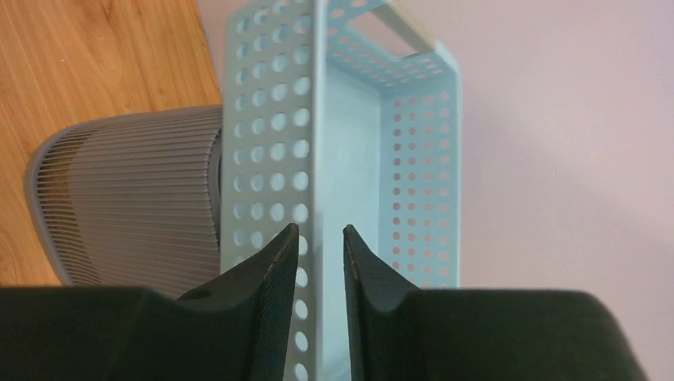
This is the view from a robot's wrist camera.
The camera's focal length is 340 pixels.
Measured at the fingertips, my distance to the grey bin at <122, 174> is 20.8 centimetres.
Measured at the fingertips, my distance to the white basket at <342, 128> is 16.9 centimetres.
